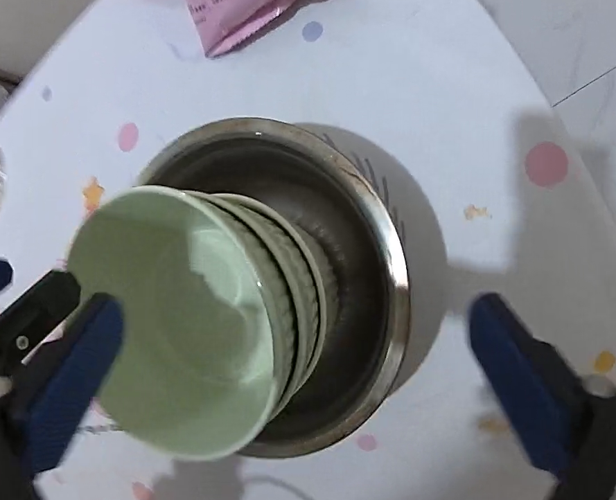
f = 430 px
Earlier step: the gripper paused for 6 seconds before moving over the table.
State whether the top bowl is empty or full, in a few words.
It is empty.

the depth at the surface at (222, 14)? Measure in cm.
23.3 cm

For this image, determine the depth of the surface at (436, 135). Measure in cm.
22.4 cm

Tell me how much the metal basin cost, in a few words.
Can't tell from the photo.

Does the surface at (400, 199) appear deeper in the image than the surface at (258, 308)? True or false?
true

I want to know how far the basin seen at (384, 242) is from the camera. Measure in cm.
18.7 cm

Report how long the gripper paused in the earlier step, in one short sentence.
The gripper paused for 6 seconds.

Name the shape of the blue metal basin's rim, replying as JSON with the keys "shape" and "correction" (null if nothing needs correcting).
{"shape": "round", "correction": "The metal basin is silver-grey, not blue."}

